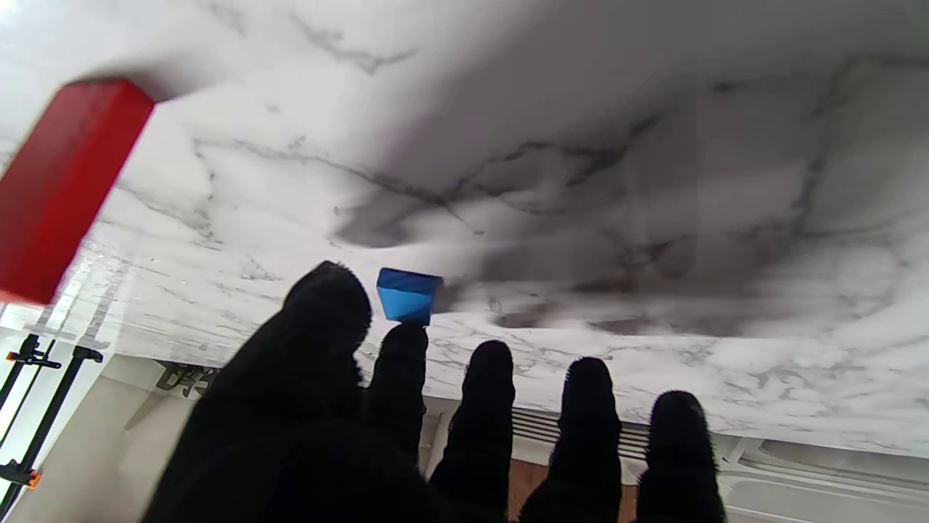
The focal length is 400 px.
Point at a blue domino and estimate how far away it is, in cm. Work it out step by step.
Location: (404, 288)
Endpoints: (377, 291), (432, 301)
Span in the image = √((432 − 377)² + (301 − 291)²) = 56 px
True span ≈ 2.0 cm
Distance from the camera = focal length × true span / span in the image = 400 × 2.0 / 56 = 14.3 cm
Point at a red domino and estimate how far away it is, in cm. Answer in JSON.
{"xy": [59, 179], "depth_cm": 6.6}
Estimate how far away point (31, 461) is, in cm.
71.3
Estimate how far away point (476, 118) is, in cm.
6.8
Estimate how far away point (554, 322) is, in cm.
16.2
